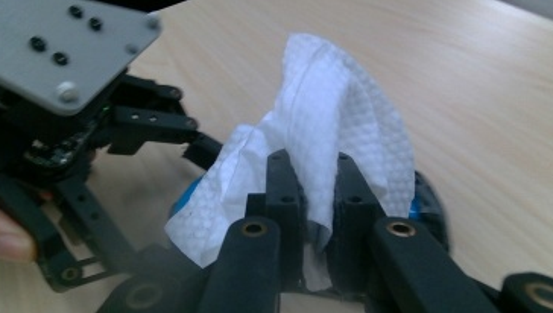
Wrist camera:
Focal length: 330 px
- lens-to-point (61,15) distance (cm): 12
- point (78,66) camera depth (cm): 12
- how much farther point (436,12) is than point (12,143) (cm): 22
